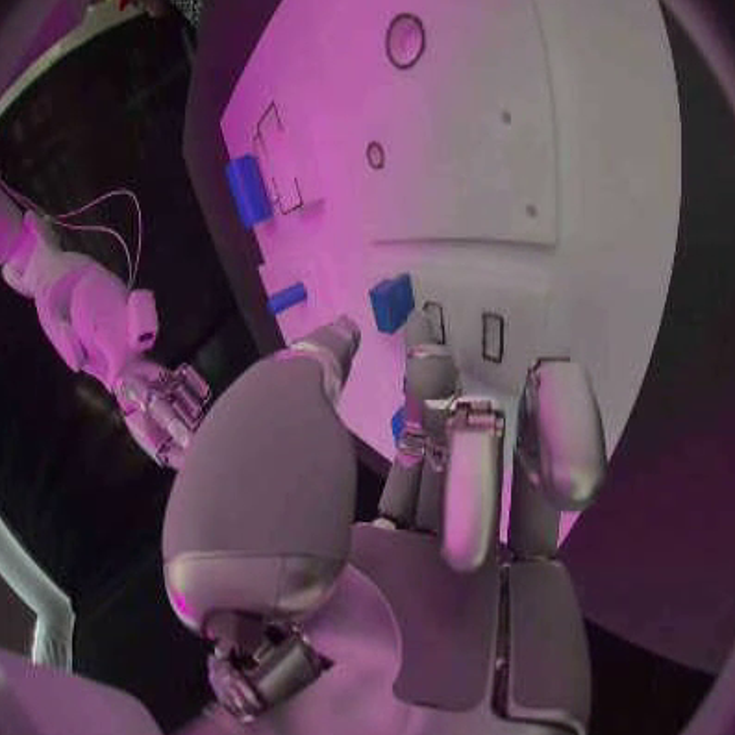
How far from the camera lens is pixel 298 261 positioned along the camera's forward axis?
0.772ft

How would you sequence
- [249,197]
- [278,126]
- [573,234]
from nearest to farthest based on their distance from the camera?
[573,234]
[278,126]
[249,197]

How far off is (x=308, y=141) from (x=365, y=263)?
0.269 feet

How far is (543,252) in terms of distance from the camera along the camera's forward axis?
0.290 ft

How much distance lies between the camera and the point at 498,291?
0.111 meters

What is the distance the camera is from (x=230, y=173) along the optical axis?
0.197 m

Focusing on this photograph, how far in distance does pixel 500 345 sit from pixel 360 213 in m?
0.105

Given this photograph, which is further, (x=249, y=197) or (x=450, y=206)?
(x=249, y=197)

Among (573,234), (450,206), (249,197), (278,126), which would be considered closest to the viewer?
(573,234)

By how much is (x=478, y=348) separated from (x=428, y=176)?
0.254 ft

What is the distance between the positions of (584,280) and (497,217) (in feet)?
0.140

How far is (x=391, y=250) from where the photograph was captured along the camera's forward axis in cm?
14.9

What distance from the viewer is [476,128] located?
0.080 meters

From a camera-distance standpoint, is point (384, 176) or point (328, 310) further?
point (328, 310)

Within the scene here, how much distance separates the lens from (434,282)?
137 millimetres

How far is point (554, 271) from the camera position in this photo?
0.288ft

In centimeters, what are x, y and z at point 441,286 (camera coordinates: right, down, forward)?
(4.1, -3.6, 13.5)

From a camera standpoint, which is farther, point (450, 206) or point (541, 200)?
point (450, 206)

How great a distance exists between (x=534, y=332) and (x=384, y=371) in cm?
13.8

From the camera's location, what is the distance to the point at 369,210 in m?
0.141

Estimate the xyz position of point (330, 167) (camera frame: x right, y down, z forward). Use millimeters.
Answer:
(-24, -107, 148)

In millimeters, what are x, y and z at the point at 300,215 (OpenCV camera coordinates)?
(-57, -105, 199)

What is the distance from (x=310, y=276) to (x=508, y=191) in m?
0.187
